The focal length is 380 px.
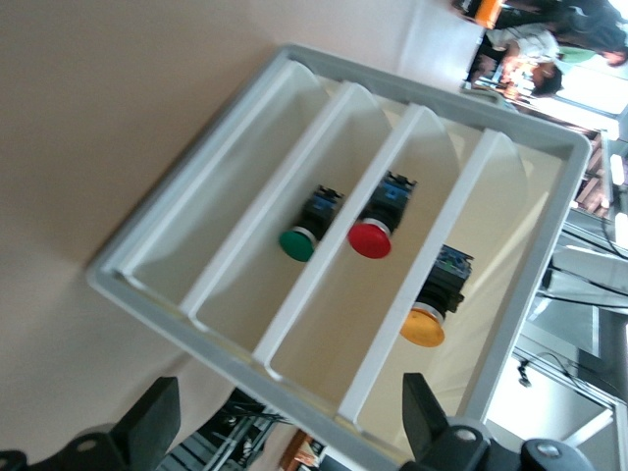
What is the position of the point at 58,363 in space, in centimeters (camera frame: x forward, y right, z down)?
(31.1, -21.3, 10.2)

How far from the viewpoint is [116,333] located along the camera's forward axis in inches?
13.98

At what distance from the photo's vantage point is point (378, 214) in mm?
328

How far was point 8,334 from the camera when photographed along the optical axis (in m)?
0.260

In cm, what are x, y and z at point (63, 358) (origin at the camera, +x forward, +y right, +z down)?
(31.3, -21.1, 9.9)

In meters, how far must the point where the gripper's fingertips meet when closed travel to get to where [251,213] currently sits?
0.163

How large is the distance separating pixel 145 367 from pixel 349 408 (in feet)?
0.939

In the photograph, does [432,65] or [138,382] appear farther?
[432,65]

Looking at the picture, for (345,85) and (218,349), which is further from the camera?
(345,85)

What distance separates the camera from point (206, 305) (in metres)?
0.286

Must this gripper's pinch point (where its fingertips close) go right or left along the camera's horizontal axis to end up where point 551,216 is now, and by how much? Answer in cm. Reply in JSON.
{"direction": "right", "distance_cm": 17.6}

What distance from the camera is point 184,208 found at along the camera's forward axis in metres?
0.320

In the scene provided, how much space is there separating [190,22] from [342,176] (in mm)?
201

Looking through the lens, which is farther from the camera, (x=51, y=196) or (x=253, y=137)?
(x=253, y=137)

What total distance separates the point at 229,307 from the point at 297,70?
230mm

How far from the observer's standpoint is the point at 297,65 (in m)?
0.361

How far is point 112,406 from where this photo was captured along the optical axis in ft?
1.324

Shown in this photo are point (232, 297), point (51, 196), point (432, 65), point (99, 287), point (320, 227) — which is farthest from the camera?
point (432, 65)

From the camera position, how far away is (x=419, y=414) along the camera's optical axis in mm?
123

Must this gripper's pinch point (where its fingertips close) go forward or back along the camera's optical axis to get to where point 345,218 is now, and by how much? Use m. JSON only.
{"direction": "forward", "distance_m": 0.127}

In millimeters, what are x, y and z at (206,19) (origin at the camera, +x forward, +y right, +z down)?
(281, -82, -165)

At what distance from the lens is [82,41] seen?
0.215m

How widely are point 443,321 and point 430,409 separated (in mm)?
167

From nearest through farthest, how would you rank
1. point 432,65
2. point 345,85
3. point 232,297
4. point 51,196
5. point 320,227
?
point 51,196 < point 232,297 < point 345,85 < point 320,227 < point 432,65

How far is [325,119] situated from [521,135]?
6.35 inches

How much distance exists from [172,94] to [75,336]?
212mm

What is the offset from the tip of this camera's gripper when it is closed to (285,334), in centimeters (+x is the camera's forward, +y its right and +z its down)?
(9.3, -1.1, 0.2)
